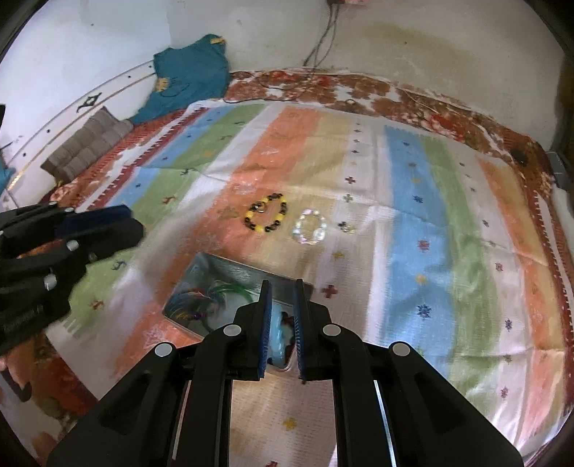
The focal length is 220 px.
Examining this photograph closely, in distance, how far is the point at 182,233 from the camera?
33.9 centimetres

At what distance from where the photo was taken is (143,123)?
685 millimetres

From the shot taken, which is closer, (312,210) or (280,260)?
(280,260)

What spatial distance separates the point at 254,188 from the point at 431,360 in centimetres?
40.0

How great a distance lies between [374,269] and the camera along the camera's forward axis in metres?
0.291

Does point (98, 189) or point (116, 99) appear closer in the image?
point (98, 189)

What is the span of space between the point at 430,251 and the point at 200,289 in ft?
1.134

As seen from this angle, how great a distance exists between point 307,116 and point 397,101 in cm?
39.1

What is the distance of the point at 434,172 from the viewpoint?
0.439 metres

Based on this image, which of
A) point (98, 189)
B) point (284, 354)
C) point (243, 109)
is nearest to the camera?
point (284, 354)

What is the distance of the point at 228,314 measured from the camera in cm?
26.0

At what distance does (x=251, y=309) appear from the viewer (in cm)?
9.3

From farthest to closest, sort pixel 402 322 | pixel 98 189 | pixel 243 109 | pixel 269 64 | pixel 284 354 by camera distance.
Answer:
1. pixel 269 64
2. pixel 243 109
3. pixel 98 189
4. pixel 402 322
5. pixel 284 354

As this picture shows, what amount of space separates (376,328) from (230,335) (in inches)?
8.69

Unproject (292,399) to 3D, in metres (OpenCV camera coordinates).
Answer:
(0.006, 0.176, 0.190)

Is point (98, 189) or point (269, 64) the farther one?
point (269, 64)

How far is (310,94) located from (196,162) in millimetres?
521

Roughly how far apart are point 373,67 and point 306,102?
1.297 ft

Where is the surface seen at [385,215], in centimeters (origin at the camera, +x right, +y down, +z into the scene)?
(16.4, -3.0, 34.8)

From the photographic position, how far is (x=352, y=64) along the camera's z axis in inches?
28.61

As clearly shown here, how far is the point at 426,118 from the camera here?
2.011ft

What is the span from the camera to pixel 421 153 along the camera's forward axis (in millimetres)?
490

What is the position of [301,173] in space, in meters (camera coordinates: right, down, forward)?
(0.029, -0.118, 0.428)
